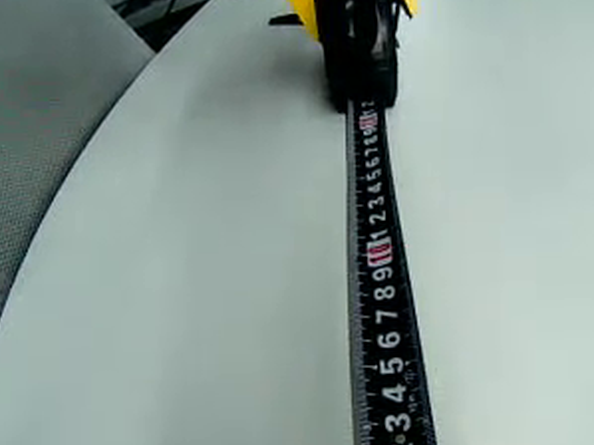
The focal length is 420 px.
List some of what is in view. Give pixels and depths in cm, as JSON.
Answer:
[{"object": "blade", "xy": [392, 350], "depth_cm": 13.4}]

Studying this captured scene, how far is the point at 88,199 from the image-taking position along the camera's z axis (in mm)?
288

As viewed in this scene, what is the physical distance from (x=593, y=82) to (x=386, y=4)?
163 mm

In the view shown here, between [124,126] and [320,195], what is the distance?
9.17 inches

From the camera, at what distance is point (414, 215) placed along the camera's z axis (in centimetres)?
19.1

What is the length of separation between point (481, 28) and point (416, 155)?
0.671 feet

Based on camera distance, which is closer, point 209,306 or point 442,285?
point 442,285

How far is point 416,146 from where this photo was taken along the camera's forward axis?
8.92 inches

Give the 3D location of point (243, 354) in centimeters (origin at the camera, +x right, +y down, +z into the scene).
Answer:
(-2.3, 5.2, 16.5)

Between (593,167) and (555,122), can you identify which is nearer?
(593,167)

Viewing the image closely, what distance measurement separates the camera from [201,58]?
1.373 ft

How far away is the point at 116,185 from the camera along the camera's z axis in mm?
286

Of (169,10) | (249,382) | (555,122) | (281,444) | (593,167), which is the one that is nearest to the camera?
(281,444)

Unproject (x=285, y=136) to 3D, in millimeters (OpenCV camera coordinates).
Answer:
(-9, -54, 263)

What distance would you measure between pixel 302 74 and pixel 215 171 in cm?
11.9

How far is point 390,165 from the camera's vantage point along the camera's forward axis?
20.4 cm

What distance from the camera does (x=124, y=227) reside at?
0.249 metres

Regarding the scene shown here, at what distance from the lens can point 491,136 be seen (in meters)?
0.219
